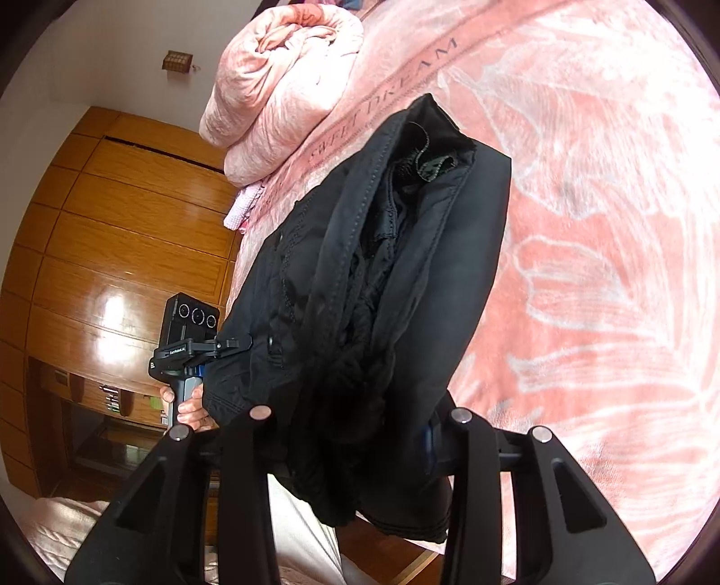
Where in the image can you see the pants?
[382, 292]

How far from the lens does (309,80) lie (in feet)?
1.760

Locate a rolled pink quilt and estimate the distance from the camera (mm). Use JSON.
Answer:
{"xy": [279, 90], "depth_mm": 563}

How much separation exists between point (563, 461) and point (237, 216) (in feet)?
3.947

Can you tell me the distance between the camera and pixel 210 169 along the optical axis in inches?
79.03

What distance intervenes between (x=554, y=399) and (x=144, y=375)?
217.4 centimetres

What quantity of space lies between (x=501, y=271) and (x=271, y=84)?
2.456 ft

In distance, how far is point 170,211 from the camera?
1766 mm

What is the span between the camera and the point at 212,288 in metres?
1.922

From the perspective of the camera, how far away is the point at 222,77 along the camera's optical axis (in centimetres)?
50.1

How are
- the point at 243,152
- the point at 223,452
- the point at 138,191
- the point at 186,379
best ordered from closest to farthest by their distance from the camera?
the point at 223,452
the point at 186,379
the point at 243,152
the point at 138,191

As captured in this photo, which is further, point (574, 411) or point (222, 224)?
point (222, 224)

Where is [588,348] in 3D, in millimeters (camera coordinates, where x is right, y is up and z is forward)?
(124, -29, 110)

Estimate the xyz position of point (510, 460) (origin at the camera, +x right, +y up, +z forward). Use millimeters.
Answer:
(45, -50, 63)

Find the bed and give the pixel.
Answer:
(607, 224)

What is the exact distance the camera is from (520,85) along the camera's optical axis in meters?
0.166

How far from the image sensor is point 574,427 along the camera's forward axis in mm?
102

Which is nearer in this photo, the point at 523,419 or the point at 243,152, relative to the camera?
the point at 523,419

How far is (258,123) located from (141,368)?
179.3 cm

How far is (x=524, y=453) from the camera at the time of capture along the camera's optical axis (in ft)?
0.202

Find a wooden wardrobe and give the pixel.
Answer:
[112,224]
